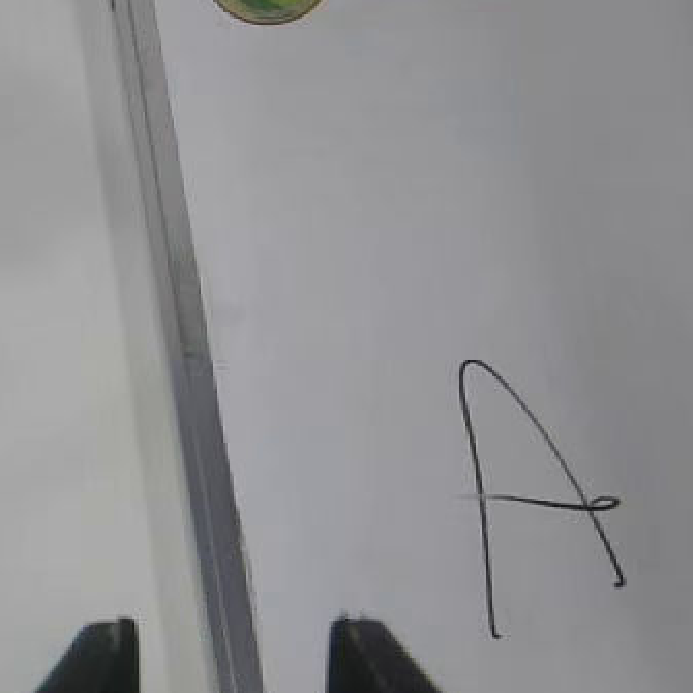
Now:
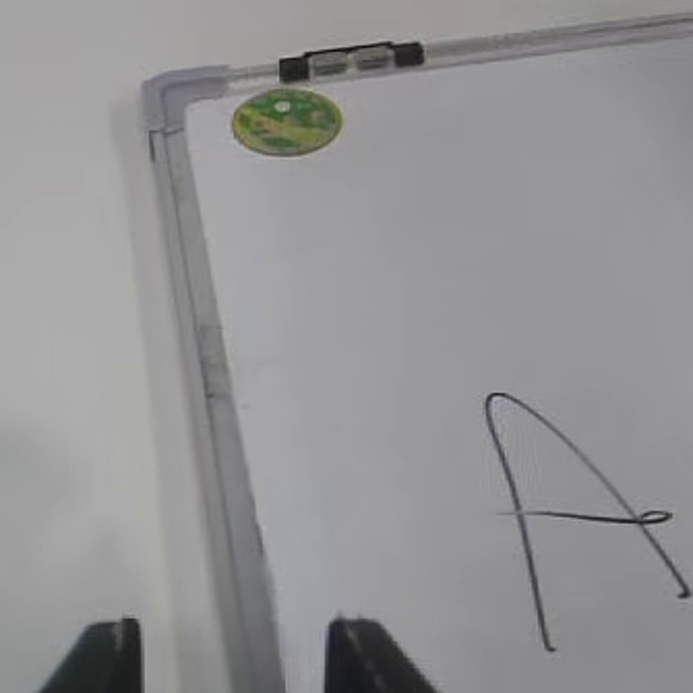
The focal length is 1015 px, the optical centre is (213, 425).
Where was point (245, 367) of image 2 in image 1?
[221, 318]
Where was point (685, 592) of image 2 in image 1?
[621, 581]
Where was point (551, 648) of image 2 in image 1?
[497, 635]
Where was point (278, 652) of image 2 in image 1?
[253, 642]
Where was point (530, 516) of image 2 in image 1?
[490, 500]
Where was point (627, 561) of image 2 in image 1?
[574, 548]
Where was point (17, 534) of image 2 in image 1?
[2, 515]
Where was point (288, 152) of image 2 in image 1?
[267, 17]
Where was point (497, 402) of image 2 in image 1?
[470, 370]
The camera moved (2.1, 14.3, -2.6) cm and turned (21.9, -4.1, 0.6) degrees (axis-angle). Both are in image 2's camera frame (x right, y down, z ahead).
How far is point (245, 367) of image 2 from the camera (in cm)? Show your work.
Same point in image 1: (221, 318)
Lens distortion: small
Without the rotation = (221, 318) rotated by (-21.9, 4.1, -0.6) degrees = (297, 714)
Shift in y = 714 - 367 = 347 px
Pixels from centre = 714 - 425 = 289 px
Depth = (focal length * move down - pixels from centre * move ahead) / shift = (1015 * 14.3 - 289 * (-2.6)) / 347 = (14514.5 - (-751.4)) / 347 = 15265.9 / 347 = 44.0 cm
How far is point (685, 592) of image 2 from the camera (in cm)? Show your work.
Same point in image 1: (621, 581)
Lens distortion: small
Without the rotation = (621, 581) rotated by (-21.9, 4.1, -0.6) degrees = (783, 1035)
Shift in y = 1035 - 592 = 443 px
Pixels from centre = 1035 - 425 = 610 px
Depth = (focal length * move down - pixels from centre * move ahead) / shift = (1015 * 14.3 - 610 * (-2.6)) / 443 = (14514.5 - (-1586)) / 443 = 16100.5 / 443 = 36.3 cm
